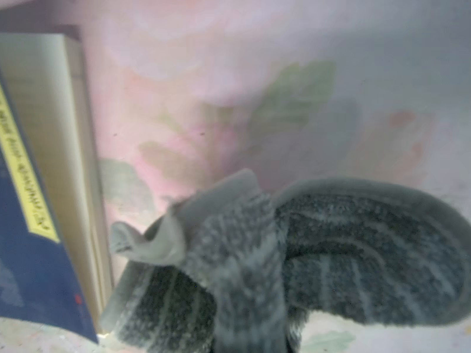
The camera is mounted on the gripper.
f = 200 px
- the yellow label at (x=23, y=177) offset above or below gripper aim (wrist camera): up: 1.6 inches
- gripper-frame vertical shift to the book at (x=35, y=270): down: 0.8 inches
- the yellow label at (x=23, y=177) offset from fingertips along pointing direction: 1.3 inches
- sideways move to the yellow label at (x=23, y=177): left: 4.8 inches
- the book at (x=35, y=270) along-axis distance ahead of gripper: 1.2 inches
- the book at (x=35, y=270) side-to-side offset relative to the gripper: left: 5.6 inches
